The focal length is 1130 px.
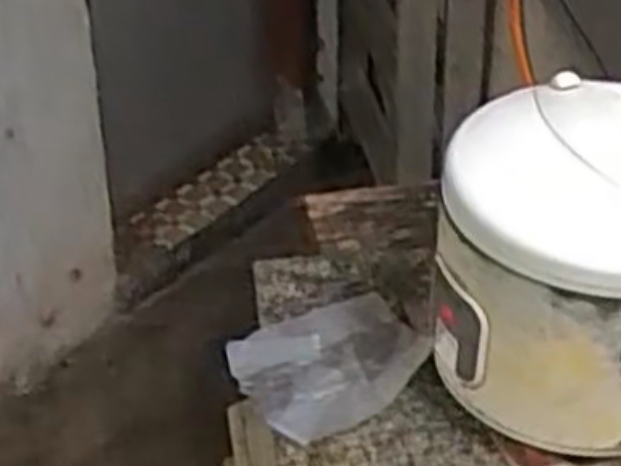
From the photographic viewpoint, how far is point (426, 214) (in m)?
1.34

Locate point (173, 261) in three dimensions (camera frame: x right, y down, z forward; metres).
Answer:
(-0.269, 0.057, 2.311)

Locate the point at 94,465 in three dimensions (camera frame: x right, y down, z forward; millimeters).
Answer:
(-360, 391, 1965)

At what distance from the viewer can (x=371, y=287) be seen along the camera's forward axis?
1.09 meters

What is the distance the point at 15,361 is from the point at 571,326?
4.902 ft

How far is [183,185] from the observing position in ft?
7.78

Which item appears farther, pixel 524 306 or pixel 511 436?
pixel 511 436

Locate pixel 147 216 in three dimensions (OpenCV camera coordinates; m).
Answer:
(-0.323, -0.034, 2.333)

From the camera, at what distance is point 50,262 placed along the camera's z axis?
1971 millimetres

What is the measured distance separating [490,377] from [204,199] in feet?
5.01

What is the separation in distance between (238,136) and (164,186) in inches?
8.18

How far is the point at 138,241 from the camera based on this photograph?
7.607 ft

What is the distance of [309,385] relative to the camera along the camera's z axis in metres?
0.99

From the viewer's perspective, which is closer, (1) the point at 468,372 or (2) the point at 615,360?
(2) the point at 615,360

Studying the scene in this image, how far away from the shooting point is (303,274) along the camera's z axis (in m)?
1.12

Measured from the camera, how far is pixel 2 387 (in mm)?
2105

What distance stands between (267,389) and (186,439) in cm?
96.2

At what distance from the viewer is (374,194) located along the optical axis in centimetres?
138.7

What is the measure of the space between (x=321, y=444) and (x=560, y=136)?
31.8 centimetres

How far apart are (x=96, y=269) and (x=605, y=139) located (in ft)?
4.67

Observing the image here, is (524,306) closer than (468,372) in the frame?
Yes
